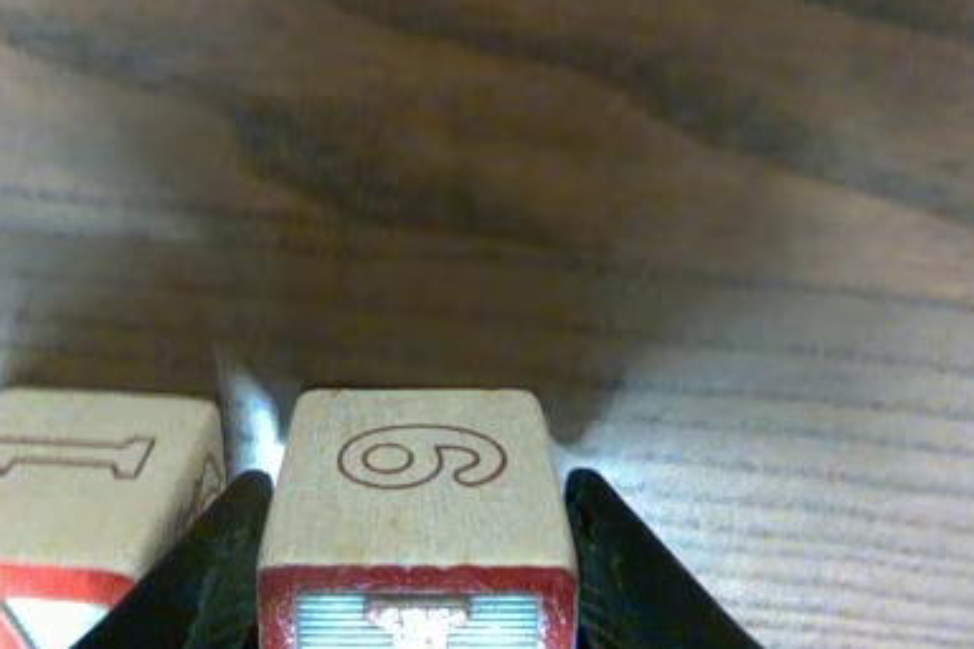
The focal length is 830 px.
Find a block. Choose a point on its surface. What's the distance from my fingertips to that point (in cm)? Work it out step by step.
Where the fingertips would meet: at (395, 521), depth: about 9.5 cm
Block: at (417, 571), depth: about 7.2 cm
Forward = object depth - fingertip depth = 7.2 - 9.5 = -2.3 cm
Right of the fingertips: about 0.2 cm
Down from the fingertips: about -0.4 cm
Distance = sqrt(forward^2 + right^2 + down^2) = sqrt((-2.3)^2 + 0.2^2 + (-0.4)^2) = 2.3 cm
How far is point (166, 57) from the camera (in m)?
0.089
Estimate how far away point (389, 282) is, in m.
0.098
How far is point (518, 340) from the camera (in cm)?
9.9
